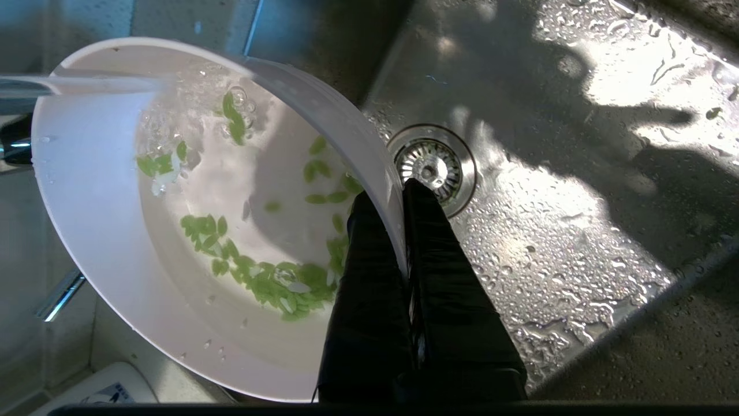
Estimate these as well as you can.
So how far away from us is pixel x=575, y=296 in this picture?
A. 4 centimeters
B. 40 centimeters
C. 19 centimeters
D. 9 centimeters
B
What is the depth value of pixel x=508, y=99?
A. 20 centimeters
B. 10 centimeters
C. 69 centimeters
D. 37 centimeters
D
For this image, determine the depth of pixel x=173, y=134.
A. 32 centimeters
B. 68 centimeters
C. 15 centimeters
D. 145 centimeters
C
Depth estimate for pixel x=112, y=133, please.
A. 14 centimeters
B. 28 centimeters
A
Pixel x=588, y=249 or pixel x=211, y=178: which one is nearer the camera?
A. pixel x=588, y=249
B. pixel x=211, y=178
B
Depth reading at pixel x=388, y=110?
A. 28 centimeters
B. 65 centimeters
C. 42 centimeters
C
